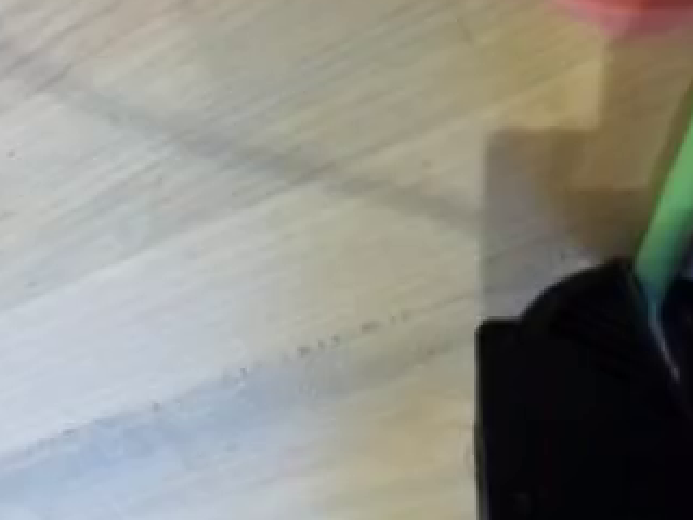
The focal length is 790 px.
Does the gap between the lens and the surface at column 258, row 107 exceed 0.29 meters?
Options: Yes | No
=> No
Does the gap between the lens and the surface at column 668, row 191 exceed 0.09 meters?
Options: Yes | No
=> Yes
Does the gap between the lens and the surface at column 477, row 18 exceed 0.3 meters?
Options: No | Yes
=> No
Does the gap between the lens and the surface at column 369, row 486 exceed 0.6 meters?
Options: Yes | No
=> No
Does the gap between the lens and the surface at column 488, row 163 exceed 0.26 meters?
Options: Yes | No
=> No
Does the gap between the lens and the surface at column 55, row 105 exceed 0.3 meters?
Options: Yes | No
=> No
